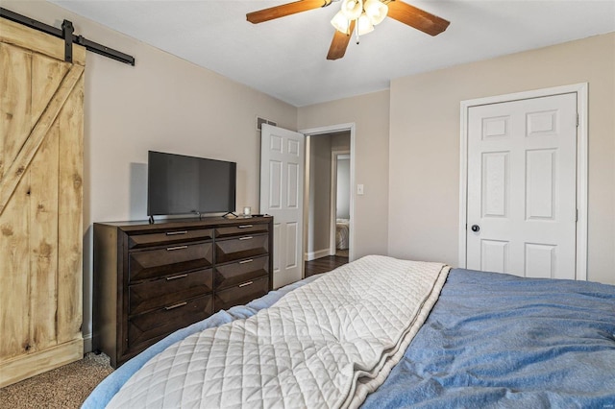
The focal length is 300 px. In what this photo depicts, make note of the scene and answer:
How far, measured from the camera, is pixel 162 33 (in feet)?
7.97

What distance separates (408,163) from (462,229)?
86 centimetres

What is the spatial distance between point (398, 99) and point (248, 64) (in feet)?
5.35

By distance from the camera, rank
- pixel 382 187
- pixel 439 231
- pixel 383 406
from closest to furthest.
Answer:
pixel 383 406 < pixel 439 231 < pixel 382 187

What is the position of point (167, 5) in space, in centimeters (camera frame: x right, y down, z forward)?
(-98, -139, 208)

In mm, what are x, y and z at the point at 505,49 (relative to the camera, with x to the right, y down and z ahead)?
(1748, -1367, 2617)

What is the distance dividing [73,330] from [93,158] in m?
1.24

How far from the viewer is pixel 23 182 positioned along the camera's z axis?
6.10ft

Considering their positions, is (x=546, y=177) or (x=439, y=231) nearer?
(x=546, y=177)

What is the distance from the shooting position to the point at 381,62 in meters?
2.89

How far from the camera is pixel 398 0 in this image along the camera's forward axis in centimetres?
161

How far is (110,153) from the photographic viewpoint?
7.73 feet

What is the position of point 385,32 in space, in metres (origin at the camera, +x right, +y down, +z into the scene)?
(0.62, -1.37, 2.36)

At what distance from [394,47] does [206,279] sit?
2.59 meters

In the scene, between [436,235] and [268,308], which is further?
[436,235]

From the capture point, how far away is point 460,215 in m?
2.91

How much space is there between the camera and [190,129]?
2961 mm

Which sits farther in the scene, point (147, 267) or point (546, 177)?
point (546, 177)

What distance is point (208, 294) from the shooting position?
100 inches

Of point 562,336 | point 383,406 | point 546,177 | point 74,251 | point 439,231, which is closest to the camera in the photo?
point 383,406

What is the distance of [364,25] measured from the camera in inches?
67.7

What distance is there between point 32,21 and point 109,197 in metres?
1.22

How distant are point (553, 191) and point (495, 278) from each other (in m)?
1.48
